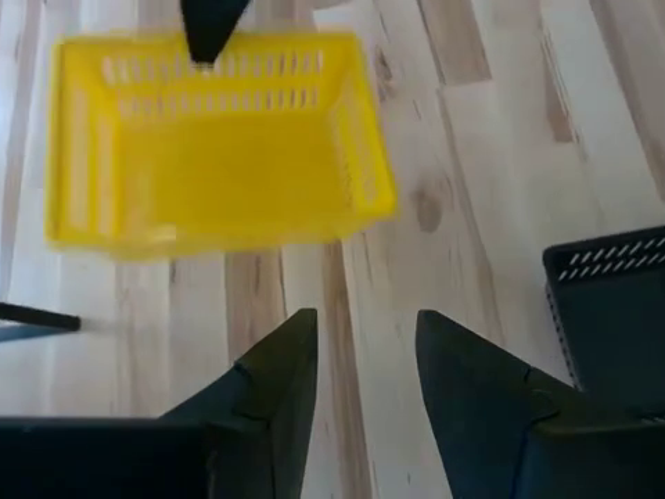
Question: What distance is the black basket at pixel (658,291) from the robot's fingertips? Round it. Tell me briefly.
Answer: My estimate: 0.27 meters.

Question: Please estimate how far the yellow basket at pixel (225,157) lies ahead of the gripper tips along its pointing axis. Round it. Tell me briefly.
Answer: Approximately 0.19 meters.

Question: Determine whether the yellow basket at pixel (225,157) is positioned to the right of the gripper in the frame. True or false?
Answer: False.

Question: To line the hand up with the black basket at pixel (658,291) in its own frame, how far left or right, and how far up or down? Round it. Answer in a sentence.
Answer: Move the gripper 0.20 meters to the right and 0.07 meters down.

